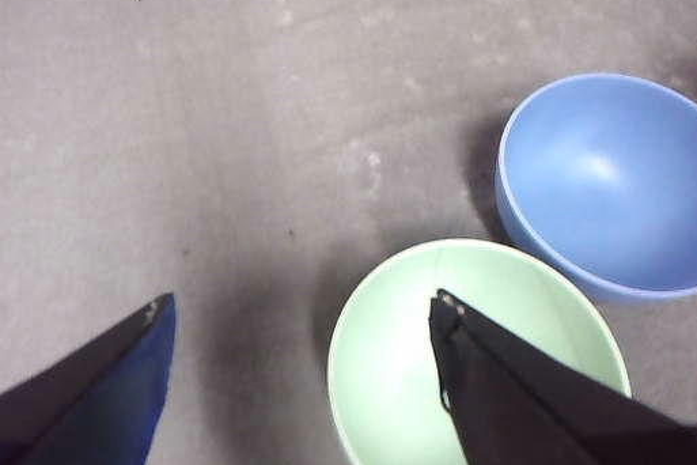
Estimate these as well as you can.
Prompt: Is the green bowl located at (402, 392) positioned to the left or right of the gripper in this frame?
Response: Should be right.

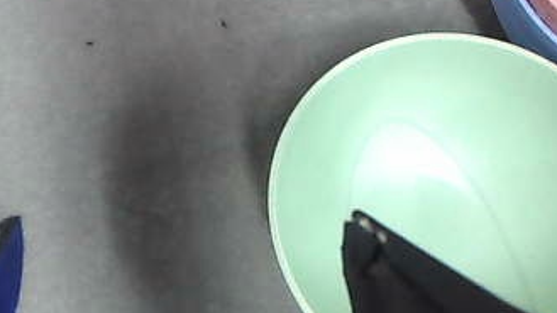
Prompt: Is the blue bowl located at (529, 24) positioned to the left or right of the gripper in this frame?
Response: Should be right.

